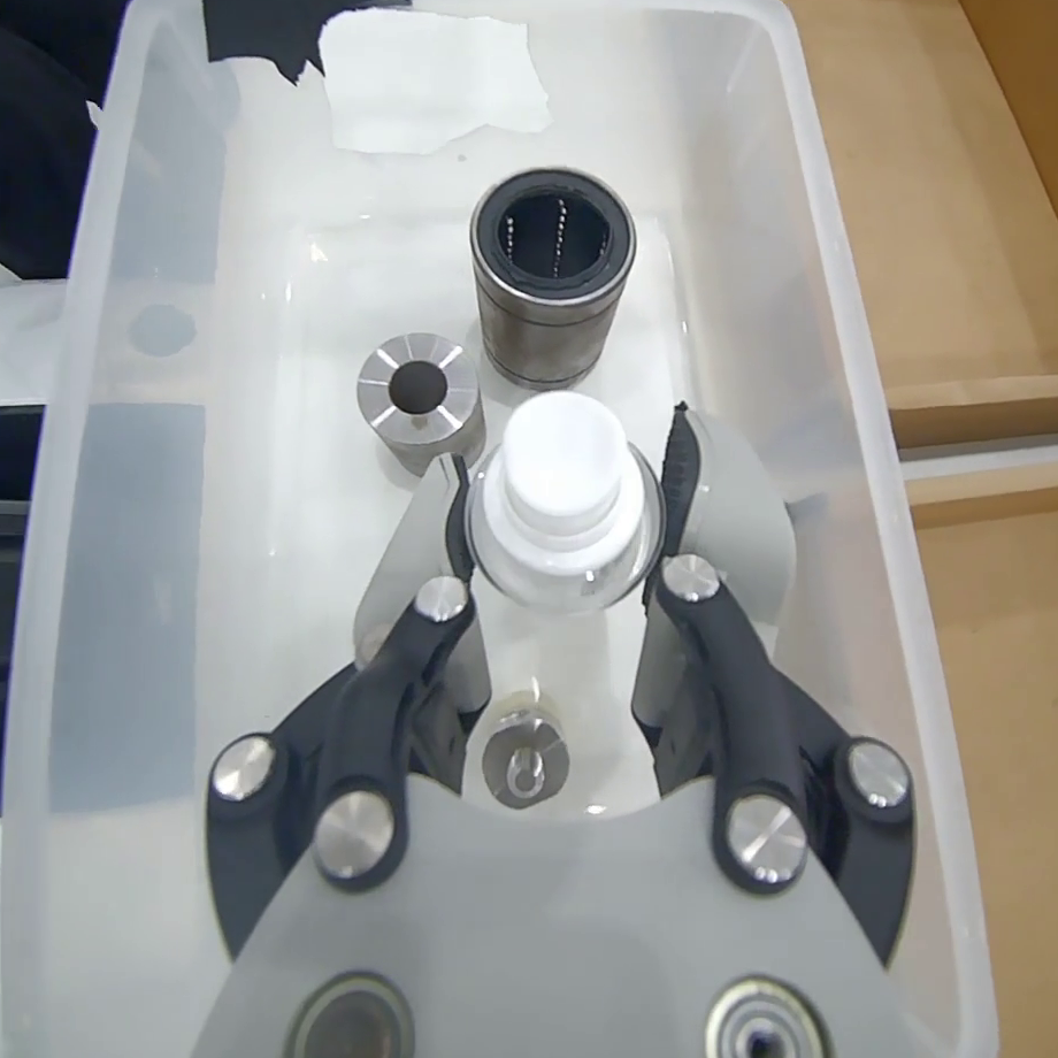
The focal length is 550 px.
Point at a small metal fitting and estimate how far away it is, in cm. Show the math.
Position in the image: (522, 759)
Endpoints: (503, 716), (545, 799)
Apparent size = √((545 - 503)² + (799 - 716)²) = 93 px
Actual size ≈ 2.5 cm
Distance = focal length × actual size / apparent size = 550 × 2.5 / 93 = 14.8 cm
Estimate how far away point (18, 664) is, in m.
0.101
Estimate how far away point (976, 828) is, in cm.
19.8
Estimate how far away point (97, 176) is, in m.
0.130
